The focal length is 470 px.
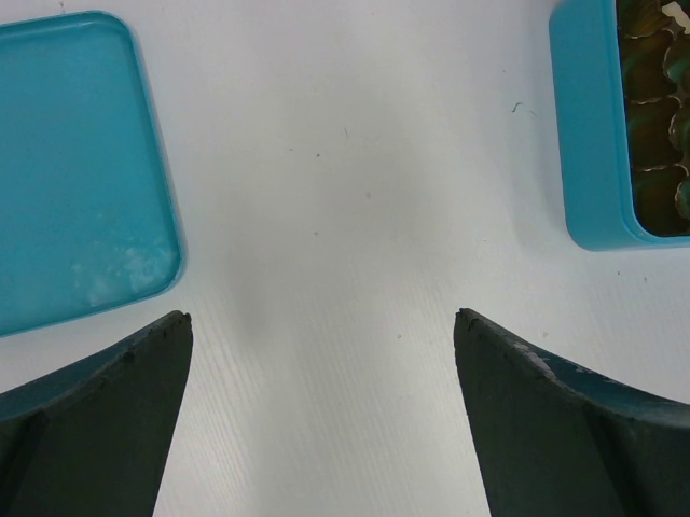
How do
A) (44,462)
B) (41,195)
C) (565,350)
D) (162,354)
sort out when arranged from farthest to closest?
(565,350) > (41,195) > (162,354) > (44,462)

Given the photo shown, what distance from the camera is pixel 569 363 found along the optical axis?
98mm

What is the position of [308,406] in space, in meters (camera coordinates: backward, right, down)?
(-0.300, -0.024, 0.096)

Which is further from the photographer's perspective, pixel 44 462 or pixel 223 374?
pixel 223 374

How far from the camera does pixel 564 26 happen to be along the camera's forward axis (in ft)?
1.039

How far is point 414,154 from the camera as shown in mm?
318

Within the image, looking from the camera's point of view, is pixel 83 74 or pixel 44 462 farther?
pixel 83 74

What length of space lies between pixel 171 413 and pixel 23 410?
0.059 metres

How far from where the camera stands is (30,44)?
290mm

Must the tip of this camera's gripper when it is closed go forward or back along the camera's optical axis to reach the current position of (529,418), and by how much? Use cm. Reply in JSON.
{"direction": "back", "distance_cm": 5.5}

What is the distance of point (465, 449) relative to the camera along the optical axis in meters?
0.311

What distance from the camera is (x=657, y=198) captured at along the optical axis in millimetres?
286

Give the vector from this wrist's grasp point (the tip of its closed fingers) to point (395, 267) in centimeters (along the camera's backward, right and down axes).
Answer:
(-16.3, 4.1, -1.3)

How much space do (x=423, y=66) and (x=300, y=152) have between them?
0.105m

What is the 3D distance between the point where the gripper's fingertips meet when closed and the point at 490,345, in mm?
55

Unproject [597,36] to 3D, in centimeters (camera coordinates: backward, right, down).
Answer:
(-28.7, 15.3, -13.5)

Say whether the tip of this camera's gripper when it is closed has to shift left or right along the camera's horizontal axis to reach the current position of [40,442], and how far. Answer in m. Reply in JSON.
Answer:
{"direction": "left", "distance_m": 0.038}

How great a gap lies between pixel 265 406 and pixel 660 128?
301mm

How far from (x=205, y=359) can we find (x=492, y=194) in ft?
0.724

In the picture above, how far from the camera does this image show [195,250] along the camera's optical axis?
297 millimetres

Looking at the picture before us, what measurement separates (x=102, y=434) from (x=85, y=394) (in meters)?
0.011

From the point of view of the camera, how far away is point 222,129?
0.303 metres

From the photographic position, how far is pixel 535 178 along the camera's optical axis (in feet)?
1.075

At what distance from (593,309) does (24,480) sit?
1.122ft

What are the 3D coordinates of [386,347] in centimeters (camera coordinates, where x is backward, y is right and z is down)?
(-30.8, 2.7, 5.9)

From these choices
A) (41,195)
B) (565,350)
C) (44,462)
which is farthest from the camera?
(565,350)

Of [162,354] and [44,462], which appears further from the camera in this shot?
[162,354]
